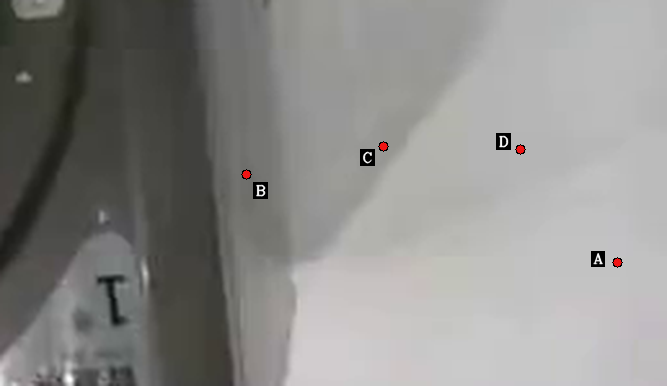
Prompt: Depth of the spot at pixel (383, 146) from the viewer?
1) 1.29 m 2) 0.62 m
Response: 1) 1.29 m

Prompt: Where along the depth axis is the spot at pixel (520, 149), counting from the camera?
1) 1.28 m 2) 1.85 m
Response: 1) 1.28 m

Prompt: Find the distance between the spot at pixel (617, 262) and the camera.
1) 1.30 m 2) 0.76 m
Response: 1) 1.30 m

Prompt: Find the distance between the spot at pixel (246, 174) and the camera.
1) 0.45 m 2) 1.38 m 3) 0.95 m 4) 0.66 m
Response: 4) 0.66 m

